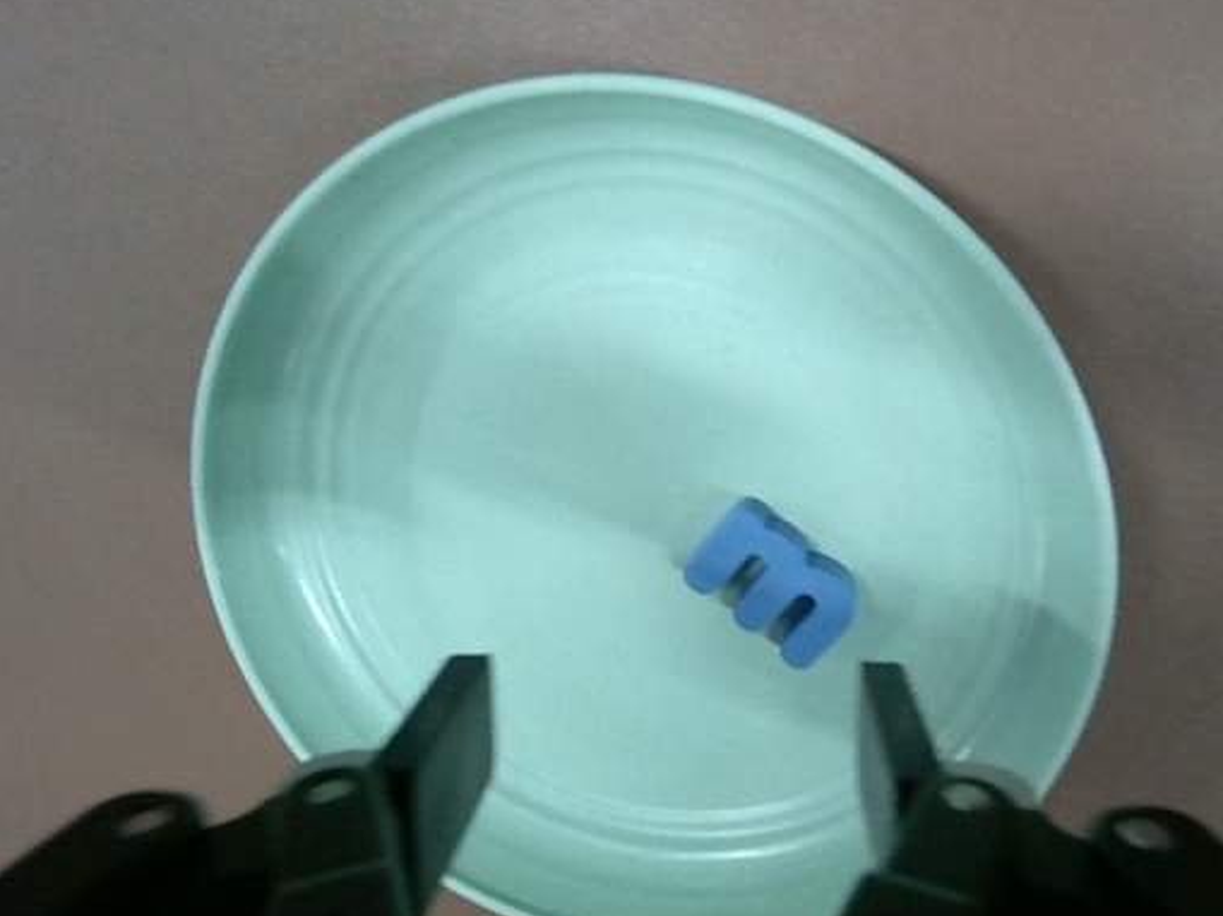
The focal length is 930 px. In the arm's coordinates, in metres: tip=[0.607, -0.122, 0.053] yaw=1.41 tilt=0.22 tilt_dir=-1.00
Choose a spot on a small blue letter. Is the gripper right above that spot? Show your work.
Small blue letter: at (770, 578)
Spot straight below the gripper: (723, 603)
Offset right in the picture ≈ 0.011 m
Offset up in the picture ≈ 0.008 m
Picture right, in the arm's axes = (cos(yaw), sin(yaw)) = (cos(1.41), sin(1.41)) = (0.160, 0.987)
Picture up, in the arm's axes = (-sin(yaw), cos(yaw)) = (-0.987, 0.160)
Move = offset right · picture right + offset up · picture up = 0.011 · (0.160, 0.987) + 0.008 · (-0.987, 0.160) = (-0.006, 0.012) m
Target = tip + move = (0.607, -0.122) + (-0.006, 0.012) = (0.601, -0.110) m
Length of the move = √((-0.006)² + 0.012²) = 0.013 m
Lined up (within 0.02 m)? 0.013 < 0.02, so yes
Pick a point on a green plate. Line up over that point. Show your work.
Green plate: at (436, 270)
Spot straight below the gripper: (723, 603)
Offset right in the picture ≈ -0.064 m
Offset up in the picture ≈ 0.075 m
Picture right, in the arm's axes = (cos(yaw), sin(yaw)) = (cos(1.41), sin(1.41)) = (0.160, 0.987)
Picture up, in the arm's axes = (-sin(yaw), cos(yaw)) = (-0.987, 0.160)
Move = offset right · picture right + offset up · picture up = -0.064 · (0.160, 0.987) + 0.075 · (-0.987, 0.160) = (-0.084, -0.051) m
Target = tip + move = (0.607, -0.122) + (-0.084, -0.051) = (0.523, -0.173) m
Length of the move = √((-0.084)² + (-0.051)²) = 0.098 m
Already lined up (within 0.02 m)? 0.098 ≥ 0.02, so no
